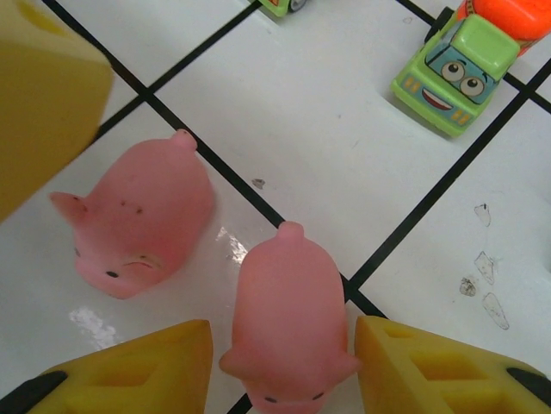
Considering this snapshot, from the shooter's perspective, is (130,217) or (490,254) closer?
(130,217)

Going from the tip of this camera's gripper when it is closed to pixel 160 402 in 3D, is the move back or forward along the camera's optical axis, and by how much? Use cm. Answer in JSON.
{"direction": "back", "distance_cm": 3.6}

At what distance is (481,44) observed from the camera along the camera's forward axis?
9.6cm

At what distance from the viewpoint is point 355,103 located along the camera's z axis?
0.124 m

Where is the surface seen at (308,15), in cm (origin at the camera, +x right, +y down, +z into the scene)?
(1.3, -7.7, 13.4)

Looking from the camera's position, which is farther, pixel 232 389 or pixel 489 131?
pixel 489 131

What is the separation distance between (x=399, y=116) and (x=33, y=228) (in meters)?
0.132

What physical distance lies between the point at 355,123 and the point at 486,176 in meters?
0.049

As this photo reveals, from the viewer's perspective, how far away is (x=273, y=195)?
115 mm

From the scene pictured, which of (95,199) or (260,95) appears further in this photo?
(260,95)

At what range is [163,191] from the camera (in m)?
0.091

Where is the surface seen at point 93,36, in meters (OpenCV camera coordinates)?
(-0.071, -0.068, 0.131)

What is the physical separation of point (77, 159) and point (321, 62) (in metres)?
0.095

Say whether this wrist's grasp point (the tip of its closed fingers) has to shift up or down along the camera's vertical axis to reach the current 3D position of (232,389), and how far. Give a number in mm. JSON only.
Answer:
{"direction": "down", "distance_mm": 18}

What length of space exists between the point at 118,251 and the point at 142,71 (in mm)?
77

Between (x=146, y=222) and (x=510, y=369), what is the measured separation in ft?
0.277

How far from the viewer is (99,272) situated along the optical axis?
0.288ft

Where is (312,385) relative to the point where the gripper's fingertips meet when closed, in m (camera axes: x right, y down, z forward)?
(0.006, 0.005, -0.016)

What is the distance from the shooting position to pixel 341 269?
109mm

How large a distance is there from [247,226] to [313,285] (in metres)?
0.037

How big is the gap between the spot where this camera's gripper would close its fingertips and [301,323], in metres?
0.016

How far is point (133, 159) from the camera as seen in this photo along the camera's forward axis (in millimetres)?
93

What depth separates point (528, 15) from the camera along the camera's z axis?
0.093 metres

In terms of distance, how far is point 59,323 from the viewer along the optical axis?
10.5 cm

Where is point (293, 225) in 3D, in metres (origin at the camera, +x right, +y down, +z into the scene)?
(0.005, 0.004, 0.089)
